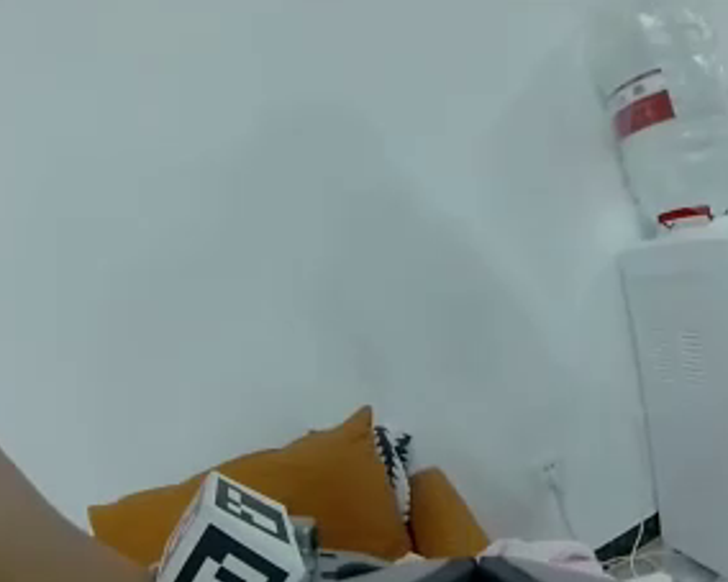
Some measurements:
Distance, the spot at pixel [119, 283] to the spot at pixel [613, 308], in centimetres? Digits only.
99.8

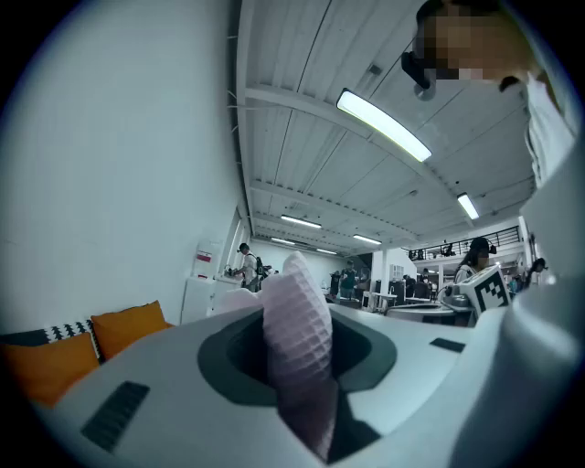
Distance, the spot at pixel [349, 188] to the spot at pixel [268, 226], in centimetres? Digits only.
343.6

